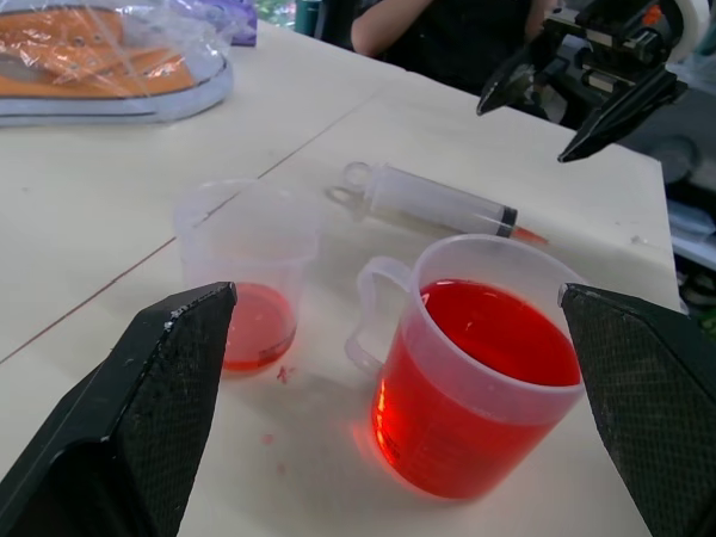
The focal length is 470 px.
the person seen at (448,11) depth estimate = 38.9 inches
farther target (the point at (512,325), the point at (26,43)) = the point at (26,43)
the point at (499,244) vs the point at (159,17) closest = the point at (499,244)
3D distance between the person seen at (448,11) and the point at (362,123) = 24.0 inches
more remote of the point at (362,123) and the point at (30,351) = the point at (362,123)
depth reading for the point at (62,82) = 16.3 inches
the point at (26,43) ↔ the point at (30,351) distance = 12.1 inches
